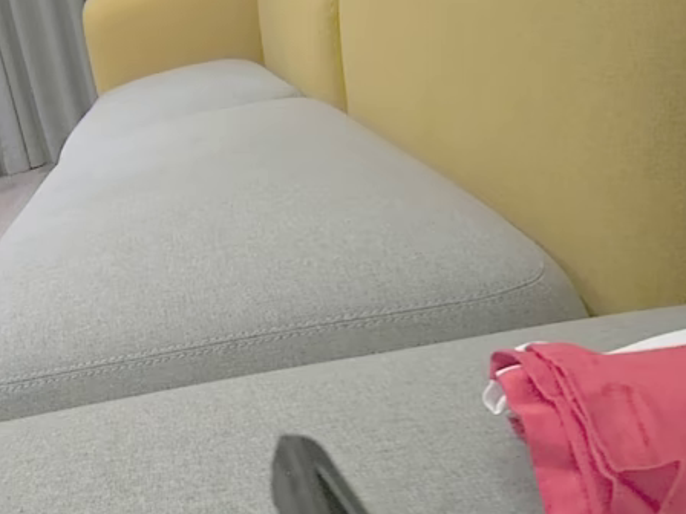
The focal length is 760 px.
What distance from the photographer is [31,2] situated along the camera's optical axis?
3293 mm

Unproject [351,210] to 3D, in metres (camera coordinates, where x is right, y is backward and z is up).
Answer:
(0.005, -0.747, 0.041)

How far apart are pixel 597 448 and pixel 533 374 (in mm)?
46

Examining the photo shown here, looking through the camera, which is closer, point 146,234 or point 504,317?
point 504,317

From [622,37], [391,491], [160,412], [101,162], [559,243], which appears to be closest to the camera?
[391,491]

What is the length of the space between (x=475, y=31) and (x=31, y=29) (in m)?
2.96

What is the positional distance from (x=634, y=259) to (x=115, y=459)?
1.405ft

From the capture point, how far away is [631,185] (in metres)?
0.62

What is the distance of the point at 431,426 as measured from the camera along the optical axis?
0.35 m

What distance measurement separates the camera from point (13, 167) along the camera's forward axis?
3439 millimetres

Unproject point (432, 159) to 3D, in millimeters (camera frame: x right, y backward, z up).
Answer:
(102, -1045, 115)

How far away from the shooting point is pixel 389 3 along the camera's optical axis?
3.946 ft

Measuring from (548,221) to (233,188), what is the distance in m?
0.31

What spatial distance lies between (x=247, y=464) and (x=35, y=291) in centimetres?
40.5

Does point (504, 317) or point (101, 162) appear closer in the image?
point (504, 317)

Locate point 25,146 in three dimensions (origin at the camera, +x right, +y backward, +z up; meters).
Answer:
(-1.450, -3.440, 0.550)

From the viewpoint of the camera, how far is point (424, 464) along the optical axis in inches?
12.72

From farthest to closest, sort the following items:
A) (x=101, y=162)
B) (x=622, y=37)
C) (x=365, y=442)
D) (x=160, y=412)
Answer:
(x=101, y=162), (x=622, y=37), (x=160, y=412), (x=365, y=442)

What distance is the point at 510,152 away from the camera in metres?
0.81

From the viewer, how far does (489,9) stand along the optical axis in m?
0.84

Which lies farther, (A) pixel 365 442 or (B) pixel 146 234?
(B) pixel 146 234

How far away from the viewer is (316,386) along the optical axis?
1.328 feet

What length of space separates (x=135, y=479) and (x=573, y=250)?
0.47 m
